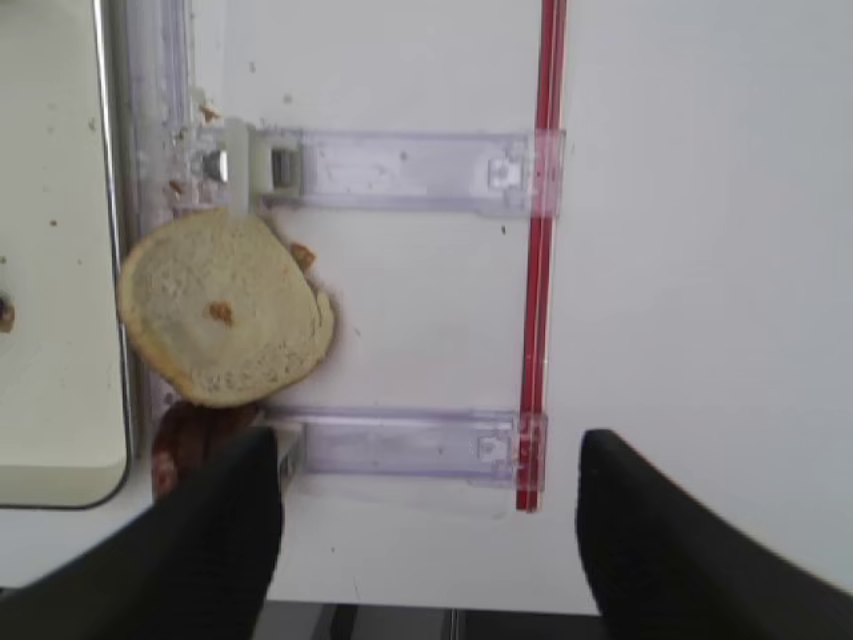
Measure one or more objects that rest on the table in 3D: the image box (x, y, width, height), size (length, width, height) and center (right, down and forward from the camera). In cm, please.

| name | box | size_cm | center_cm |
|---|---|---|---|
| clear plastic rail | [177, 119, 388, 100] | [16.8, 3.7, 4.8] | [-2.5, -6.1, 26.8] |

